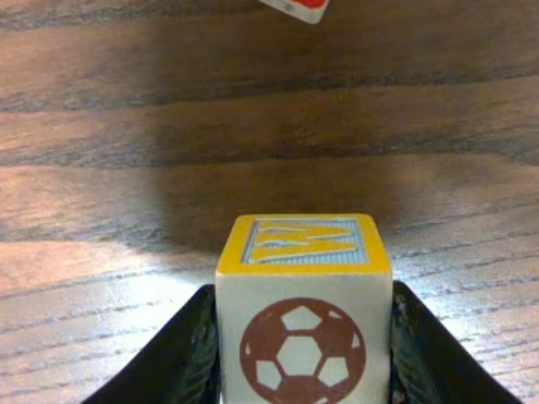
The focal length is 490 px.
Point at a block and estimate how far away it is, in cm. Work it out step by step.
Position in the image: (304, 274)
Edge pixels: (217, 316), (390, 316)
Apparent size = 390 - 217 = 173 px
Actual size ~ 2.8 cm
Depth = focal length * actual size / apparent size = 490 * 2.8 / 173 = 7.9 cm
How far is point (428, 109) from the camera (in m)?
0.105
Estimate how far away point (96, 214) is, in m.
0.110
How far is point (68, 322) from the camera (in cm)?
11.5
